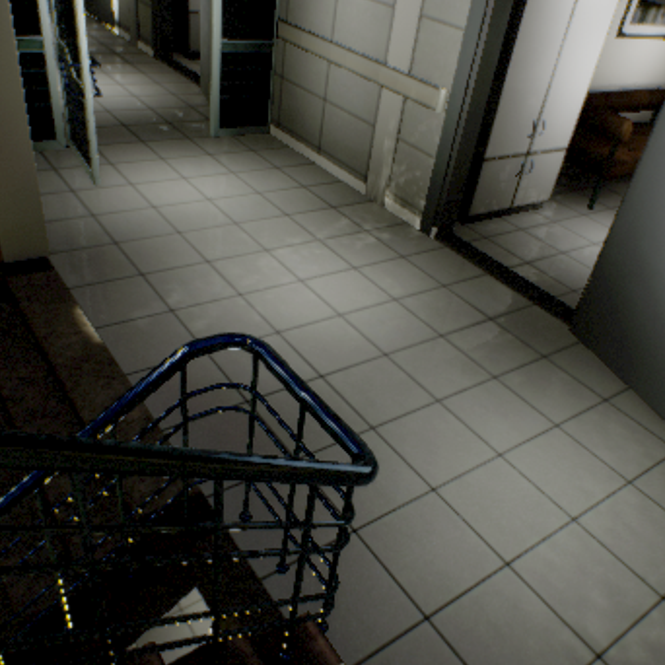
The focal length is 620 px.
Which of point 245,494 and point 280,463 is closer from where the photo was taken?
point 280,463

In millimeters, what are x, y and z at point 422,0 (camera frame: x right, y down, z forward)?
(716, -2589, 4978)

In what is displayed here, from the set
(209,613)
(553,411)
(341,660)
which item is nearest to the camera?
(209,613)

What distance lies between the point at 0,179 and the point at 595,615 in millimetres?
4126

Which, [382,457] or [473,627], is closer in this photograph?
[473,627]

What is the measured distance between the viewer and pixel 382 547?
9.05 ft

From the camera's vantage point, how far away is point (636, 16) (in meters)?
6.69

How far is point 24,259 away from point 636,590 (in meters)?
4.19

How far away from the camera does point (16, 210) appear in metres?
4.16

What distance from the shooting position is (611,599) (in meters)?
2.67

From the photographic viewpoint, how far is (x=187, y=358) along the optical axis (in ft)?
7.17

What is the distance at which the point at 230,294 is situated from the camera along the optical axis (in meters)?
4.33

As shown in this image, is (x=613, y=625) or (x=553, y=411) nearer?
(x=613, y=625)

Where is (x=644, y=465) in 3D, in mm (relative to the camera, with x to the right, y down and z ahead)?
(1754, 752, 3422)

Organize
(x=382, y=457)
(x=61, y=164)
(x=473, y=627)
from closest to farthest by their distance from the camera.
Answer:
(x=473, y=627)
(x=382, y=457)
(x=61, y=164)

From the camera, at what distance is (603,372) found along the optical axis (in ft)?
13.6

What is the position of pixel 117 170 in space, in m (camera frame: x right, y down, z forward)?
(-1.97, -1.48, 5.83)

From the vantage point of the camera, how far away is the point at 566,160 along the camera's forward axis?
661cm

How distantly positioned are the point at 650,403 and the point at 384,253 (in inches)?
91.2

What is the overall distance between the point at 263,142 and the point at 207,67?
58.4 inches

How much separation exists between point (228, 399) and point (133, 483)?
29.0 inches

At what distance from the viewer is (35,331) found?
3740mm

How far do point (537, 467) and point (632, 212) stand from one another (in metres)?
1.74
